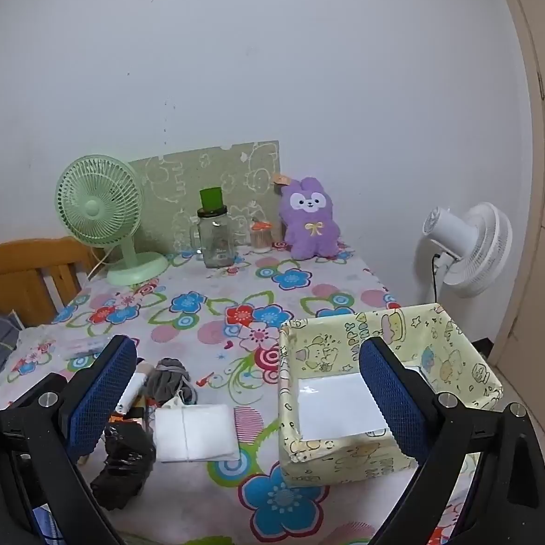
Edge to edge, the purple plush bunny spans 4.7 inches.
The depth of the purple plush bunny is 26.0 inches.
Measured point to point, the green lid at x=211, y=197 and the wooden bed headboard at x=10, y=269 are 33.3 inches apart.
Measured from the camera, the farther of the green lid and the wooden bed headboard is the wooden bed headboard.
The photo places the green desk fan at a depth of 20.9 inches.
